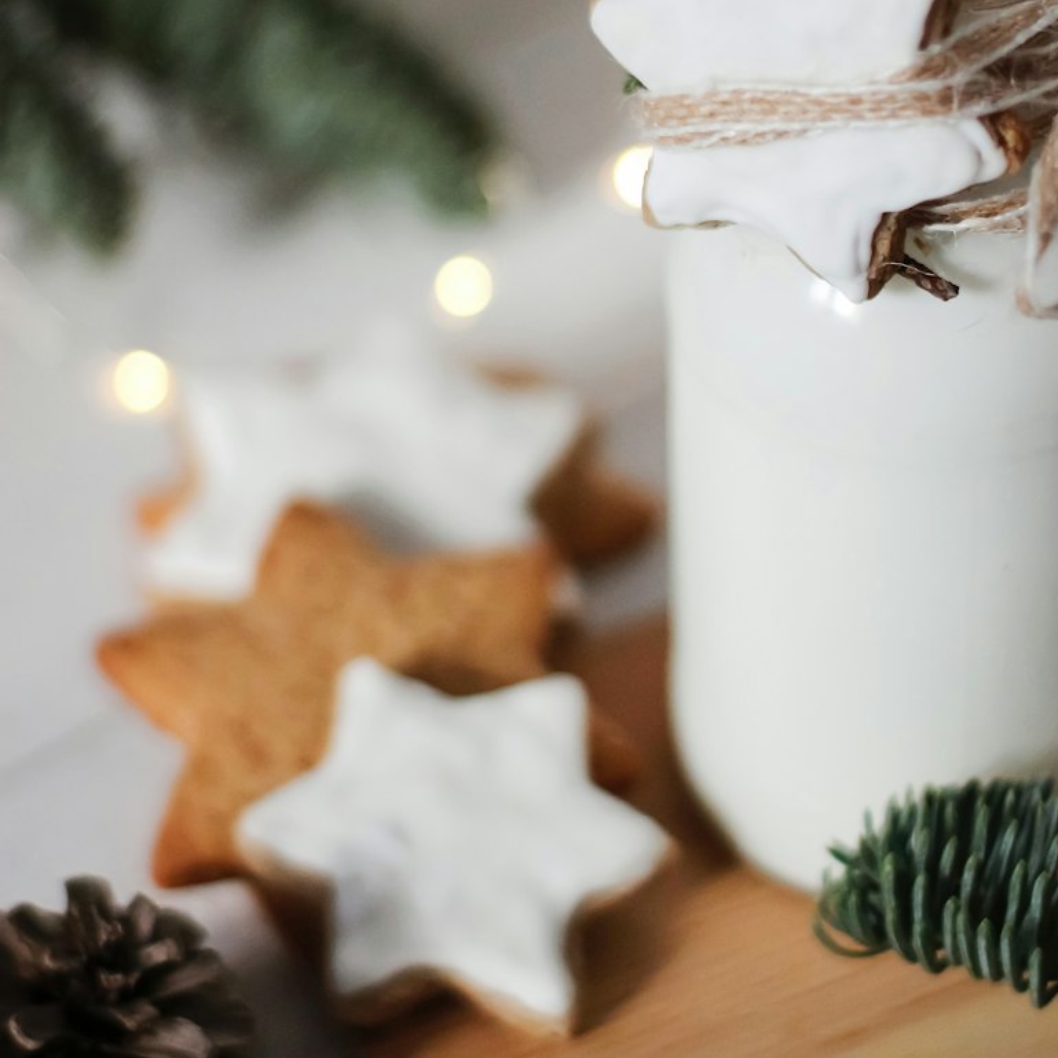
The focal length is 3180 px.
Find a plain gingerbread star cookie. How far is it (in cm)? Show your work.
Position in the image: (300, 661)
Edges: (176, 735), (544, 545)
Span in the image = sqrt((544 - 176)**2 + (735 - 545)**2) = 414 px
Actual span ~ 5.5 cm
Depth = focal length * actual span / span in the image = 3180 * 5.5 / 414 = 42.2 cm
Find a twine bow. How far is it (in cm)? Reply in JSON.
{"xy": [1021, 79], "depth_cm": 32.9}
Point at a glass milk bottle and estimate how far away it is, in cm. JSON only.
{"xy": [914, 413], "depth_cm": 35.1}
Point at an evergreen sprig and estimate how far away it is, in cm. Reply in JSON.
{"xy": [1005, 911], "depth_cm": 35.8}
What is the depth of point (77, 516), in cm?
46.4
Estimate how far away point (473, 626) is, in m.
0.421
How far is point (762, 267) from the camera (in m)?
0.354
